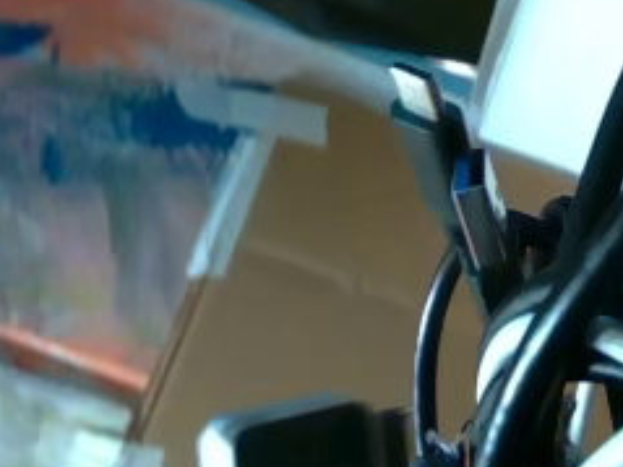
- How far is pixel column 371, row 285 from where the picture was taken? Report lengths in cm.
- 103.8 cm
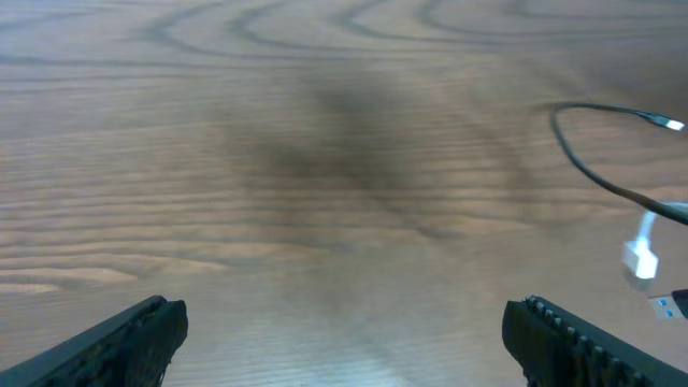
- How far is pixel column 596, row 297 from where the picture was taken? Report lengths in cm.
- 29.9 cm
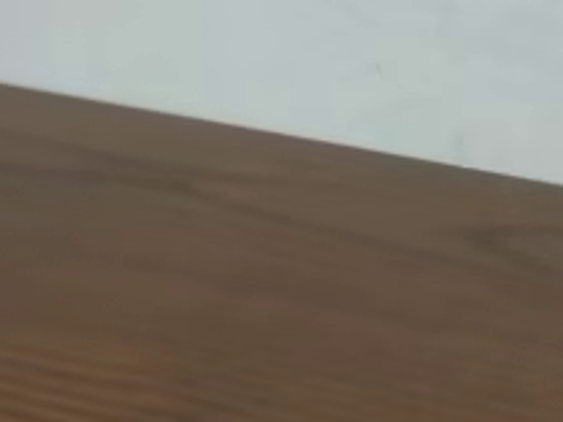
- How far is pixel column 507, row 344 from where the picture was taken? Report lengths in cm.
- 42.2 cm
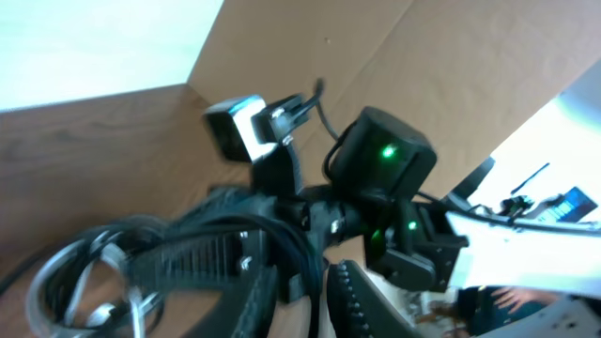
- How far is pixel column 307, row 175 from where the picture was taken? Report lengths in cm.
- 95.6 cm
